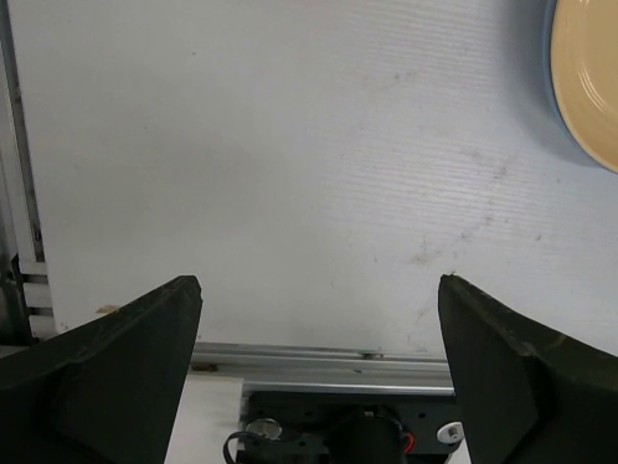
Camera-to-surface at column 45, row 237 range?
Approximately 30.9 centimeters.
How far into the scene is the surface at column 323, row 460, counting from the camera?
Roughly 44.9 centimeters from the viewpoint.
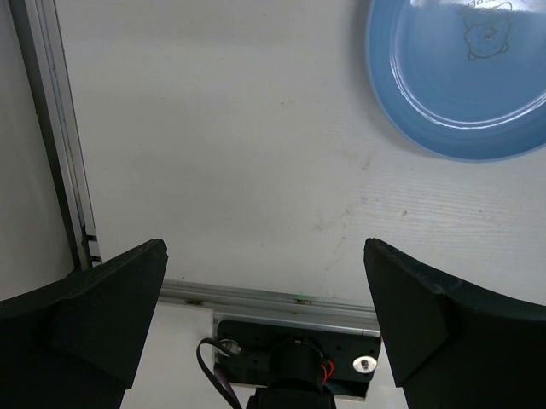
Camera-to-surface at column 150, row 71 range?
Approximately 29.5 centimeters.
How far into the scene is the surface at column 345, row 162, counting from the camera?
Roughly 31.4 centimeters from the viewpoint.
